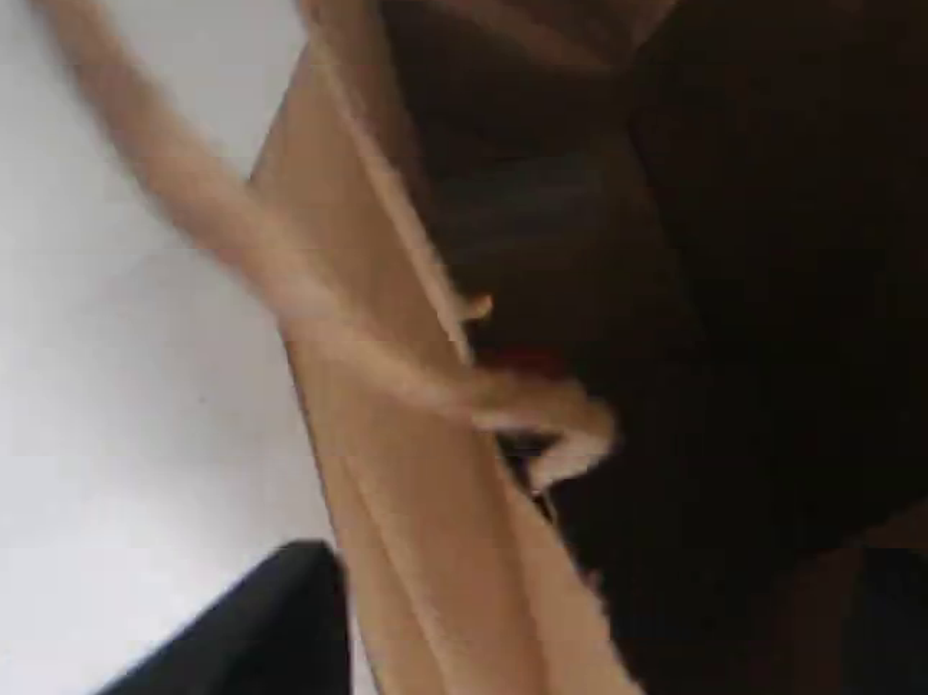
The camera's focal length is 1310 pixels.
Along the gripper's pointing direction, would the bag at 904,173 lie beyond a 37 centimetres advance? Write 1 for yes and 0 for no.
0
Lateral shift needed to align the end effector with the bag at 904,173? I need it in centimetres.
right: 8.0 centimetres
